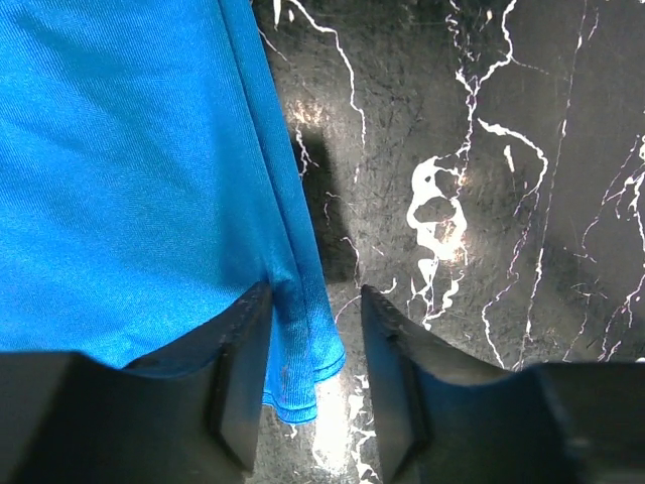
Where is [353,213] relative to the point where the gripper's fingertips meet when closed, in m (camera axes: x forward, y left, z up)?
(0.002, -0.013, 0.032)

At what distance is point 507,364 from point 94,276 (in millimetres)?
188

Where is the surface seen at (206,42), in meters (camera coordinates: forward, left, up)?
(0.113, 0.034, 0.059)

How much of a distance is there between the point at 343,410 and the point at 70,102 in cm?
16.4

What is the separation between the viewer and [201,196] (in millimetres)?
131

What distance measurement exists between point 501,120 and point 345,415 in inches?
5.79

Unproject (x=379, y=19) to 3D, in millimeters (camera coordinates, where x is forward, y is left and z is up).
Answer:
(128, -18, 74)

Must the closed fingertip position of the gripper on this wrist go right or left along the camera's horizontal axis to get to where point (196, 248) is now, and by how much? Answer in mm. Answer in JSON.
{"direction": "left", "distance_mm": 43}

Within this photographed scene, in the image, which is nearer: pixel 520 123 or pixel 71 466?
pixel 71 466

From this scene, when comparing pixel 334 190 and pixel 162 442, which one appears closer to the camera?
pixel 162 442

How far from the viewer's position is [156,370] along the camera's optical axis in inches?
2.70

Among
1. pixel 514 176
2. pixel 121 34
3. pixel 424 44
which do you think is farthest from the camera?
pixel 514 176

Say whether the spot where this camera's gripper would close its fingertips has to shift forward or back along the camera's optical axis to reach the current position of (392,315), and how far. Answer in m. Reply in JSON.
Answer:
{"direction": "back", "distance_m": 0.038}

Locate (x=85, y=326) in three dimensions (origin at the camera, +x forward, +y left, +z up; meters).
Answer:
(0.139, 0.085, -0.029)

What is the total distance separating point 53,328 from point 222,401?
97mm

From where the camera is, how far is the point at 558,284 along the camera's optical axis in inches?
7.20

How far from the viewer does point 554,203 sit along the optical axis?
0.166 meters

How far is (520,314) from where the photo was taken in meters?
0.185

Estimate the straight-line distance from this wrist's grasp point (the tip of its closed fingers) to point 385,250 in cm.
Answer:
3.4

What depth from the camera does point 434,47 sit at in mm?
135

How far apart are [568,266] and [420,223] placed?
0.262 ft

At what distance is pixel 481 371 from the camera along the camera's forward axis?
0.236 feet

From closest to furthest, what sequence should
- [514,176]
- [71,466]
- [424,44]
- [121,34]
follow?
[71,466] → [121,34] → [424,44] → [514,176]

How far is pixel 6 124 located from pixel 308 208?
0.312 ft

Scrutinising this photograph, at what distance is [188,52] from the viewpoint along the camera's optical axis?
0.114 meters

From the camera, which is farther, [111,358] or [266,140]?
[111,358]

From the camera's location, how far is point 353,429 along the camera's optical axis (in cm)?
19.2
